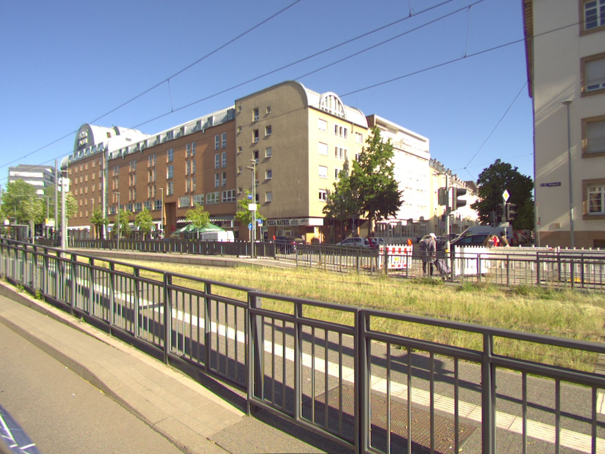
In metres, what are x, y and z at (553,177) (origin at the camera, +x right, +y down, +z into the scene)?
(13.67, -2.64, 20.85)

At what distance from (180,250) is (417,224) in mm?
52165

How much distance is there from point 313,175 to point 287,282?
32.5 metres

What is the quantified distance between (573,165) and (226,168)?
139ft

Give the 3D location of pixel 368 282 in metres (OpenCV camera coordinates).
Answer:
(2.06, 1.70, 11.95)

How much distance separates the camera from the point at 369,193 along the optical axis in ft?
141

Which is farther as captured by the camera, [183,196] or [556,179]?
[183,196]

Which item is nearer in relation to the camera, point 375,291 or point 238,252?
point 375,291

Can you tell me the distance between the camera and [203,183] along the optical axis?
57553 millimetres

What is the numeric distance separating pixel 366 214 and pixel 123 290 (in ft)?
152

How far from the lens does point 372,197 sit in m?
42.4

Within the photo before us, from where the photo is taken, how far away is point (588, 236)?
19.8 m

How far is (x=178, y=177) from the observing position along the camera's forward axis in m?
62.1

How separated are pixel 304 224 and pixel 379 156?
11.8 metres

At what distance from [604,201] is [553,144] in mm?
3813

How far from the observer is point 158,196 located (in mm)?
66487

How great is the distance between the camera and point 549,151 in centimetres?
2095

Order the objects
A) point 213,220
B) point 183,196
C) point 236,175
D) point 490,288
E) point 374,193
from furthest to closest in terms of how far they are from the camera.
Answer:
point 183,196
point 213,220
point 236,175
point 374,193
point 490,288

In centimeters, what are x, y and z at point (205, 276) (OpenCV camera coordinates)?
(-354, 174, 1359)

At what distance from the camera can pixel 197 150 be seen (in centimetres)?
5851

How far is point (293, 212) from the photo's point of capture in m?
44.3

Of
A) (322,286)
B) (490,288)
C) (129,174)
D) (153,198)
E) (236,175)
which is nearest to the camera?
(490,288)

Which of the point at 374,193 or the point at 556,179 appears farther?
the point at 374,193
